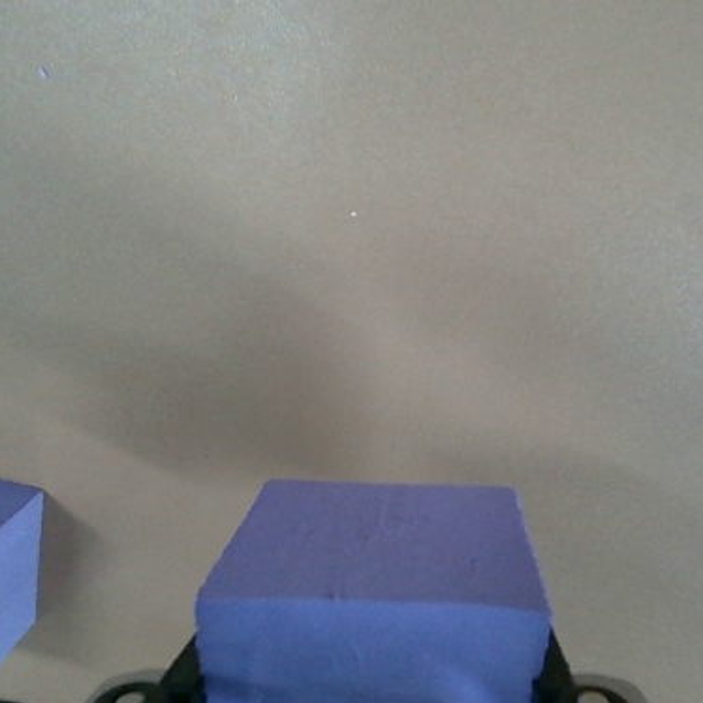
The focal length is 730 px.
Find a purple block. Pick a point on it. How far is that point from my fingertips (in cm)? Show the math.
Where the fingertips would meet: at (379, 659), depth ≈ 16.4 cm
Purple block: at (374, 615), depth ≈ 11.7 cm
Ahead = object depth - fingertip depth = 11.7 - 16.4 = -4.7 cm
Right of the fingertips ≈ 0.2 cm
Down from the fingertips ≈ -2.5 cm
Distance = √(ahead² + right² + down²) = √((-4.7)² + 0.2² + (-2.5)²) = 5.3 cm
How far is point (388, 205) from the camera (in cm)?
24.1
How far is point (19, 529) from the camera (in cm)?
26.1
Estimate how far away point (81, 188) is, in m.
0.239
